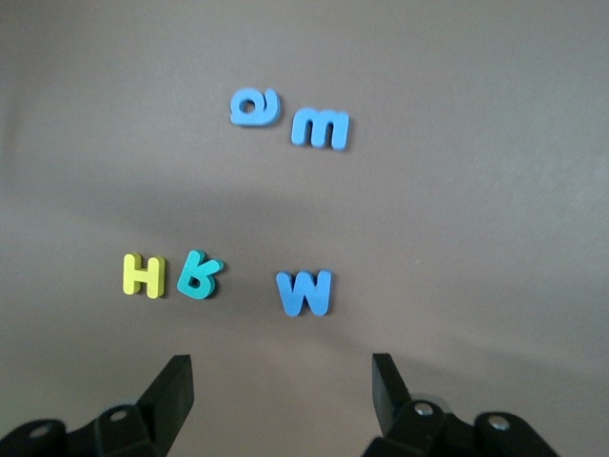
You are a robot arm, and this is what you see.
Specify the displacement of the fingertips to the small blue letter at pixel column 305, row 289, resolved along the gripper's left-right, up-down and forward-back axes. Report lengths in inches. 0.4 right, 0.3 up, 3.7 forward
